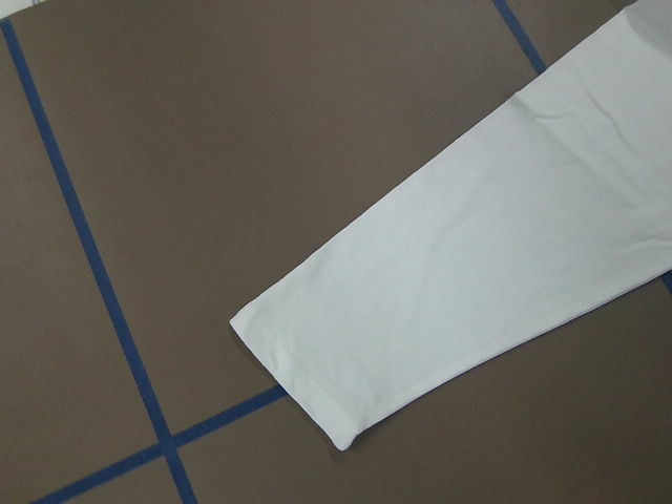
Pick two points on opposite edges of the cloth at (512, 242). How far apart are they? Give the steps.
Actual span ≈ 16.5 cm
Edges: (442, 152), (571, 318)
Apparent span = sqrt((571 - 442)^2 + (318 - 152)^2) = 210 px
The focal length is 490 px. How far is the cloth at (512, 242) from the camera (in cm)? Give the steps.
Depth = focal length * actual span / apparent span = 490 * 16.5 / 210 = 38.5 cm
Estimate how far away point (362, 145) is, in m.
0.404
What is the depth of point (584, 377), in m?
0.368
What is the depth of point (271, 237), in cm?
39.0
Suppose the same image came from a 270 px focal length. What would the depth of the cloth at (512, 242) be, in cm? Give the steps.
Depth = focal length * actual span / apparent span = 270 * 16.5 / 210 = 21.2 cm
